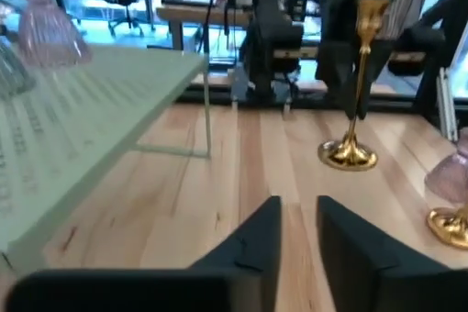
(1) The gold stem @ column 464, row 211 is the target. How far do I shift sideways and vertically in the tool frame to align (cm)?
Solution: Right by 22.1 centimeters, down by 12.6 centimeters
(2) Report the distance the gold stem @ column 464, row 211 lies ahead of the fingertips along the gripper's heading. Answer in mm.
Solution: 219 millimeters
